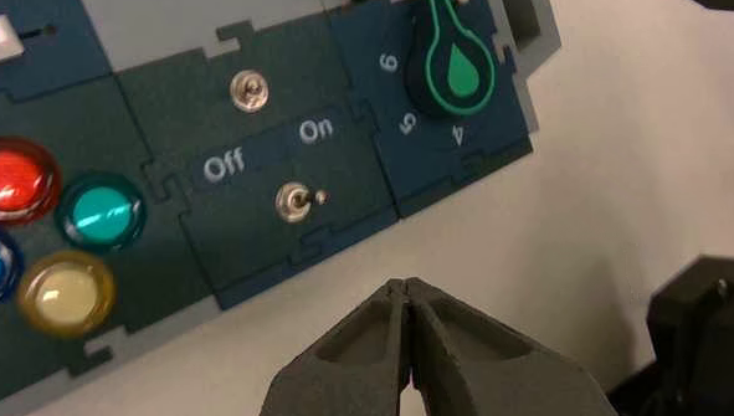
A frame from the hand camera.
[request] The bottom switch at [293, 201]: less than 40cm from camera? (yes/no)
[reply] yes
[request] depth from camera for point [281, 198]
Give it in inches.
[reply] 9.7in
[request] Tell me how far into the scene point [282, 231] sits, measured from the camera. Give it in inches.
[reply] 9.7in
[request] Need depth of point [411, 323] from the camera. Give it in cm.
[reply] 12.5cm
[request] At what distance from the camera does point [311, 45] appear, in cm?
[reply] 25.1cm
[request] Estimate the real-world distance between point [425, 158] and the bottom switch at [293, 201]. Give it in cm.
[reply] 7.6cm
